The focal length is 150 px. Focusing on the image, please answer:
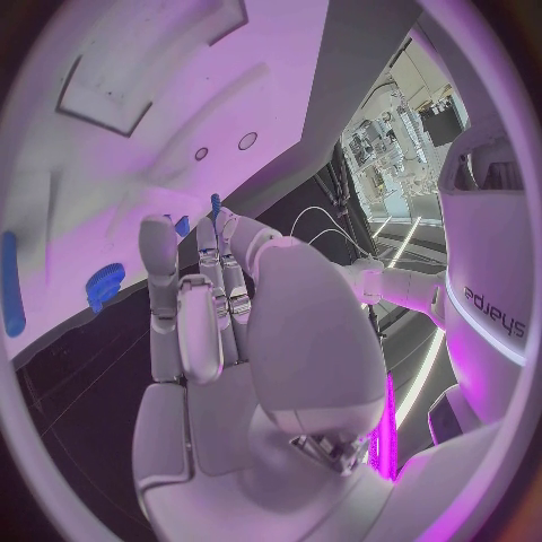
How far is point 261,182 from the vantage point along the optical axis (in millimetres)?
295

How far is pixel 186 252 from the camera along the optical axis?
1.258 ft

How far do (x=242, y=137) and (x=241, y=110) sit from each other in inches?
1.28

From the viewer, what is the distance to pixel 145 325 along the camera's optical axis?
0.645m

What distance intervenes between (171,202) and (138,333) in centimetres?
78.5

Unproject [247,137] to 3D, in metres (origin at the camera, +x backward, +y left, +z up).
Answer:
(-0.129, 0.017, 0.106)

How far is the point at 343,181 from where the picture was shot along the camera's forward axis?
23.16 inches

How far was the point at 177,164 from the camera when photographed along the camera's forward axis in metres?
0.100

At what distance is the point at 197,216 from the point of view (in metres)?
0.220

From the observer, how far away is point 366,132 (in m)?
2.237

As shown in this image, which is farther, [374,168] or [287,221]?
[374,168]

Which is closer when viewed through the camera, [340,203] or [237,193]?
[237,193]

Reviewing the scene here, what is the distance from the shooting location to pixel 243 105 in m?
0.089

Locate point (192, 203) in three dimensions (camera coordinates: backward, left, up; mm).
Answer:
(-175, 93, 68)

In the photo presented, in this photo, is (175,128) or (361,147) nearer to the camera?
(175,128)

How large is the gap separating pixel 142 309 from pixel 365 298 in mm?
1010

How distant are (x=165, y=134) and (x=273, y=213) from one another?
0.613 meters
